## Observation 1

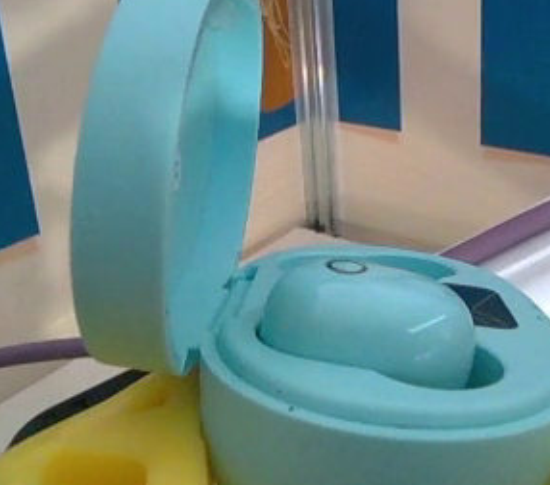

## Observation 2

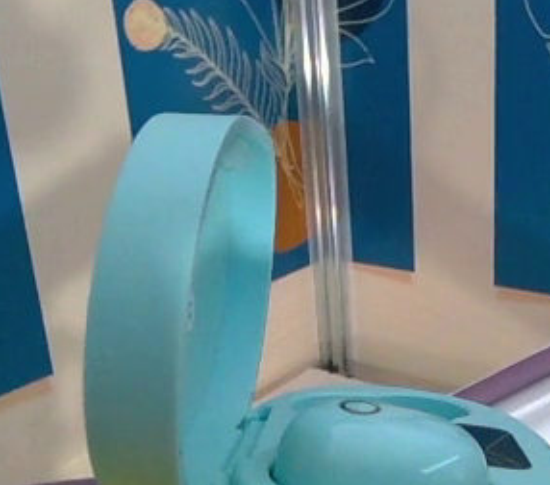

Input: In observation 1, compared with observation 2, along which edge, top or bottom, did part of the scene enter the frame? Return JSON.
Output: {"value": "bottom"}
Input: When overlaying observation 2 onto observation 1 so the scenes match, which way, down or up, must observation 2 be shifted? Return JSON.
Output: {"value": "up"}
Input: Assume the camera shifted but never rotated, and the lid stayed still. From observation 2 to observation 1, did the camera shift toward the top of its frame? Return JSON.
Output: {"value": "no"}
